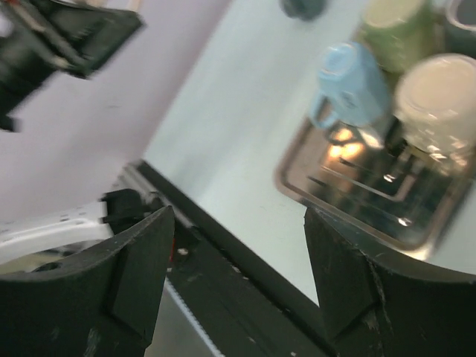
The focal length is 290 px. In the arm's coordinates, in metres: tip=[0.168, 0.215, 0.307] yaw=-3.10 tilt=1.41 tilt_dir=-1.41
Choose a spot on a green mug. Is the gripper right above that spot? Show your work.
Green mug: at (399, 26)
Spot straight below the gripper: (385, 280)
Gap right in the picture ≈ 0.103 m
Gap up in the picture ≈ 0.285 m
Picture right, in the arm's axes = (cos(yaw), sin(yaw)) = (cos(-3.10), sin(-3.10)) = (-0.999, -0.042)
Picture up, in the arm's axes = (-sin(yaw), cos(yaw)) = (0.042, -0.999)
Move = gap right * picture right + gap up * picture up = 0.103 * (-0.999, -0.042) + 0.285 * (0.042, -0.999) = (-0.091, -0.289) m
Goal = tip + move = (0.168, 0.215) + (-0.091, -0.289) = (0.077, -0.074) m
Distance to move = sqrt((-0.091)^2 + (-0.289)^2) = 0.303 m
Lined up (within 0.02 m)? 0.303 >= 0.02, so no
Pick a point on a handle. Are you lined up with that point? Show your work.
Handle: at (331, 119)
Spot straight below the gripper: (385, 280)
Gap right in the picture ≈ -0.020 m
Gap up in the picture ≈ 0.239 m
Picture right, in the arm's axes = (cos(yaw), sin(yaw)) = (cos(-3.10), sin(-3.10)) = (-0.999, -0.042)
Picture up, in the arm's axes = (-sin(yaw), cos(yaw)) = (0.042, -0.999)
Move = gap right * picture right + gap up * picture up = -0.020 * (-0.999, -0.042) + 0.239 * (0.042, -0.999) = (0.030, -0.238) m
Goal = tip + move = (0.168, 0.215) + (0.030, -0.238) = (0.198, -0.023) m
Distance to move = sqrt(0.030^2 + (-0.238)^2) = 0.240 m
Lined up (within 0.02 m)? 0.240 >= 0.02, so no
